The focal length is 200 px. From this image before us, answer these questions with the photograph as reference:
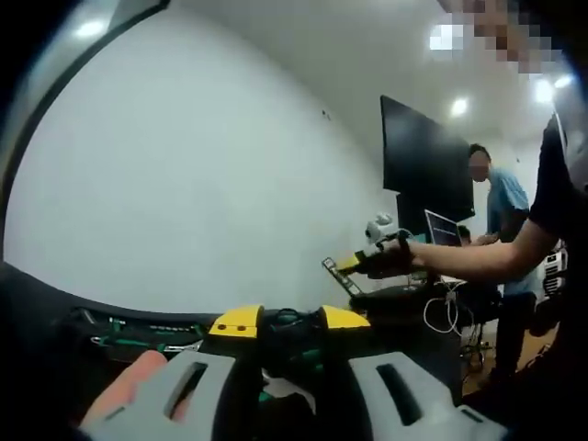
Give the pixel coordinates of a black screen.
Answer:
(423, 155)

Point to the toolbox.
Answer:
[139, 331]

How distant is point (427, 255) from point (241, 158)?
30.91 inches

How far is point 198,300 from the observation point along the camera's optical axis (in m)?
0.552

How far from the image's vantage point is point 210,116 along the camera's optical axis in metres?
0.706

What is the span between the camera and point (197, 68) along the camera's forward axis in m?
0.654

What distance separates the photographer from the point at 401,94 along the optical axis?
4.663 ft

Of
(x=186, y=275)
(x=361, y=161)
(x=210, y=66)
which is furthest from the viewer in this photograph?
(x=361, y=161)

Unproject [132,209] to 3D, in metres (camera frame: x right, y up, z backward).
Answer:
(-0.506, 0.032, -0.435)

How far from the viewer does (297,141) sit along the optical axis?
3.797 feet

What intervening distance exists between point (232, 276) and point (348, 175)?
1.305m

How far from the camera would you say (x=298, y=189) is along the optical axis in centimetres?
106.4

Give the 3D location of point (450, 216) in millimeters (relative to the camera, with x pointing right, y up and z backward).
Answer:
(645, 13, -635)

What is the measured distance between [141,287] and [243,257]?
0.405 m

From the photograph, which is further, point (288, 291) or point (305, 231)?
point (305, 231)

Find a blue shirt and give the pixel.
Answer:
(505, 202)

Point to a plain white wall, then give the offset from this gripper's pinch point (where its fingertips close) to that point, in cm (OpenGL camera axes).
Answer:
[202,183], offset (-34.9, 18.4, -52.4)

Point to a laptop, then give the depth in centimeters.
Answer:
(444, 228), 57.9 centimeters

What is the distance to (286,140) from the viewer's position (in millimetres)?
1071

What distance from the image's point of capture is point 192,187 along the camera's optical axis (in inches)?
24.19

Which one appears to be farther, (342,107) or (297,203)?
(342,107)

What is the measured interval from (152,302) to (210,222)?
352mm
